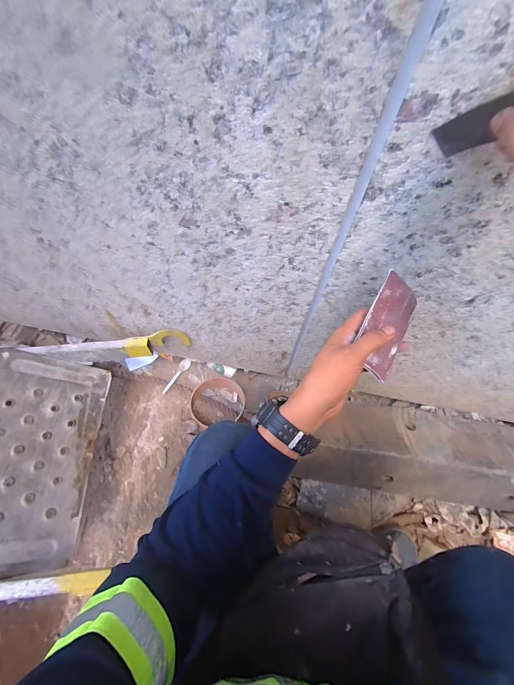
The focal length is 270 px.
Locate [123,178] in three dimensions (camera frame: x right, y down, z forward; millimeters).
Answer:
(-167, -205, 342)

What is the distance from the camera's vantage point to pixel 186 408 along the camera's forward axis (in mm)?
858

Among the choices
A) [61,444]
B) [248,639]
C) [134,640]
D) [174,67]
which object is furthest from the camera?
[61,444]

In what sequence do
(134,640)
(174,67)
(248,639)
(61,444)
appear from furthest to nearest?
(61,444) → (248,639) → (174,67) → (134,640)

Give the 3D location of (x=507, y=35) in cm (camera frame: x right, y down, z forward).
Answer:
(17.4, -21.4, 19.0)

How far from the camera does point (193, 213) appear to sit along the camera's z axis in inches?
14.49

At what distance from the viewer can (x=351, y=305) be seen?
47.3 cm

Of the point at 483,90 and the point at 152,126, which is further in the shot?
the point at 152,126

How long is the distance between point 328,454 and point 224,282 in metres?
0.477

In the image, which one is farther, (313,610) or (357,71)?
(313,610)

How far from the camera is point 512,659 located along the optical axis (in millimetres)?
262

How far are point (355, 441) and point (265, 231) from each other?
1.749 ft

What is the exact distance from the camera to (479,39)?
19.4cm

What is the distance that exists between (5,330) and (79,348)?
1.317 ft

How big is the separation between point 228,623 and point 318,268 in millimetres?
433

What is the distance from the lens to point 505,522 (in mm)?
689

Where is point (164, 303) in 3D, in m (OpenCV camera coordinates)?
(-0.196, -0.083, 0.578)

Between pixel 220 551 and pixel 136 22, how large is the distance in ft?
1.594

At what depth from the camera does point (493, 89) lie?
21.4 cm

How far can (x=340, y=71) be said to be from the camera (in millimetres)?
222

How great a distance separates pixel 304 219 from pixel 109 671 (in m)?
0.451

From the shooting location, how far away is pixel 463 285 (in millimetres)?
389

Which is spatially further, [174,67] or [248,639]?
[248,639]
